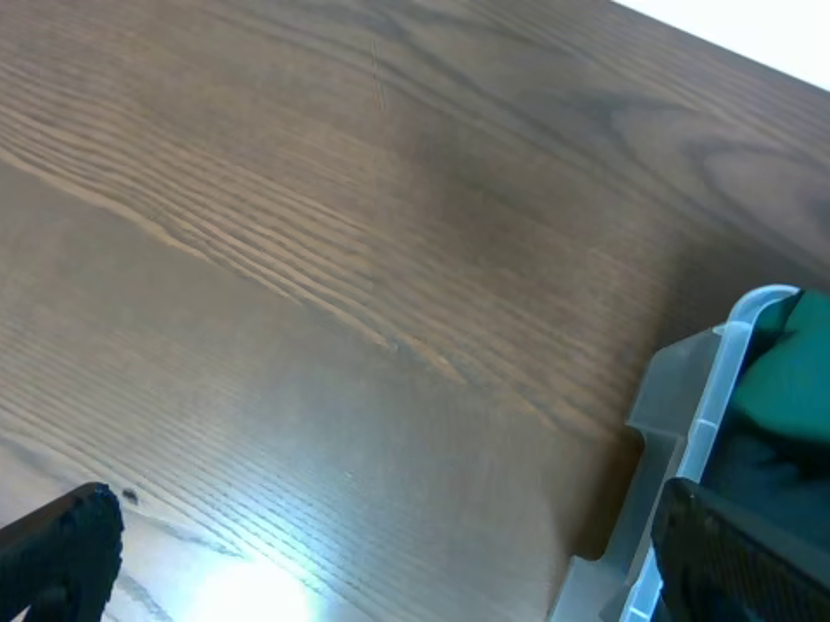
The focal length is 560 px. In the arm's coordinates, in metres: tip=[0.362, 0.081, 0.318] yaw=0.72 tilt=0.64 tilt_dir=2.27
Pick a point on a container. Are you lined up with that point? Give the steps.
Container: pixel (701, 372)
Going straight down, the gripper lands at: (365, 439)
Error right in the picture ≈ 0.190 m
Error up in the picture ≈ 0.042 m
Picture right, in the arm's axes = (cos(yaw), sin(yaw)) = (cos(0.72), sin(0.72)) = (0.752, 0.659)
Picture up, in the arm's axes = (-sin(yaw), cos(yaw)) = (-0.659, 0.752)
Move = error right × picture right + error up × picture up = 0.190 × (0.752, 0.659) + 0.042 × (-0.659, 0.752) = (0.115, 0.157) m
Target = tip + move = (0.362, 0.081) + (0.115, 0.157) = (0.477, 0.238) m
Distance to move = √(0.115² + 0.157²) = 0.195 m
Lined up (within 0.02 m)? 0.195 ≥ 0.02, so no
